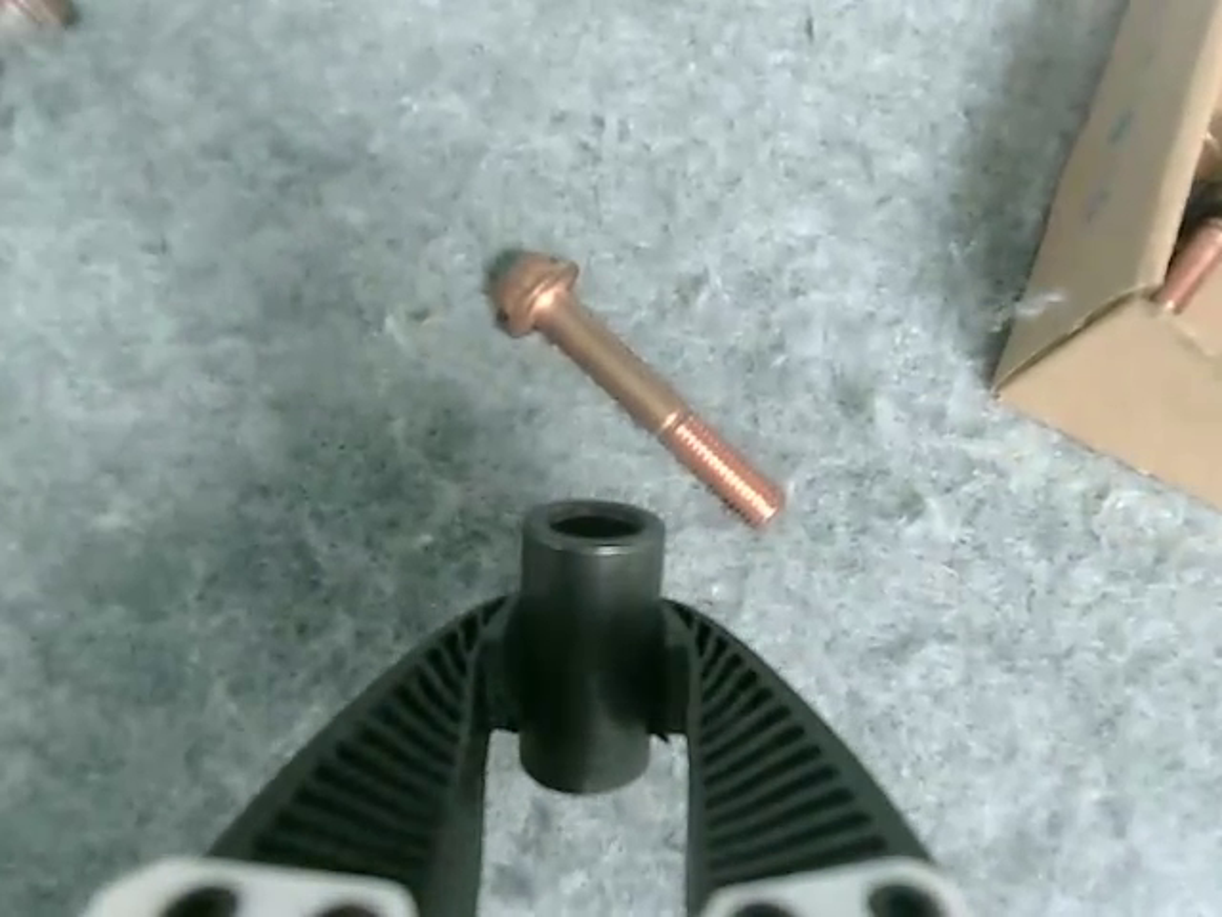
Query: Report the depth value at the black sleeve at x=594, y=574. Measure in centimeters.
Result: 11.0 centimeters
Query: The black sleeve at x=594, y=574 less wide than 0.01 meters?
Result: no
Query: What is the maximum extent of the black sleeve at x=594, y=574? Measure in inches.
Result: 1.6 inches
